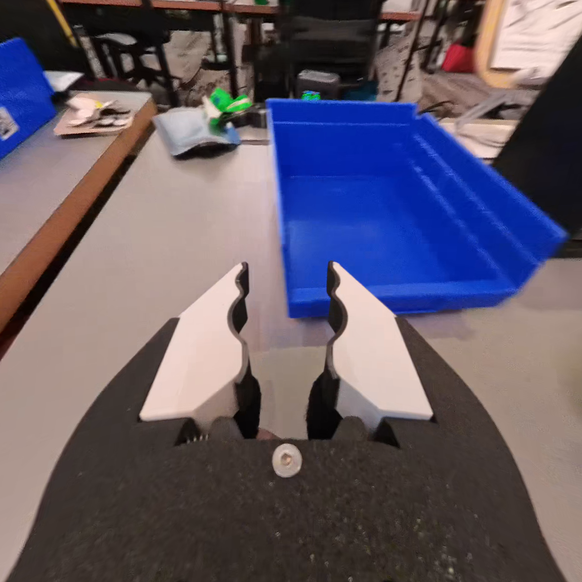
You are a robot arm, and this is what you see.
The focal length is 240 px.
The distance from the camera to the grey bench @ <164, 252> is 11.4in.
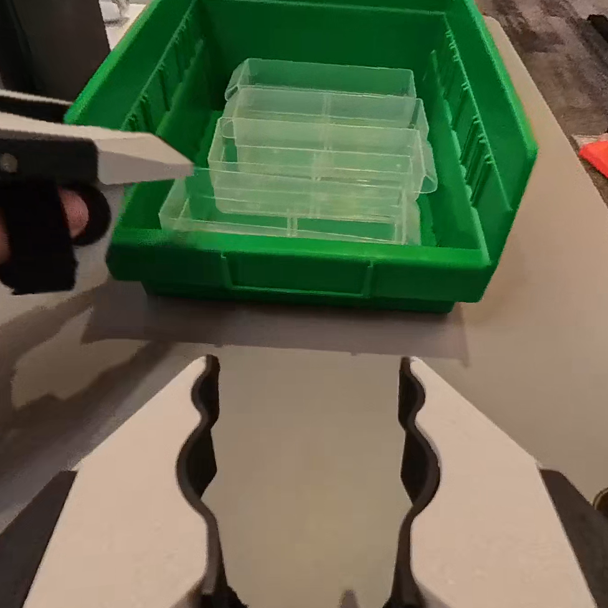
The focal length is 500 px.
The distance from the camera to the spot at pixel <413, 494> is 4.0in.
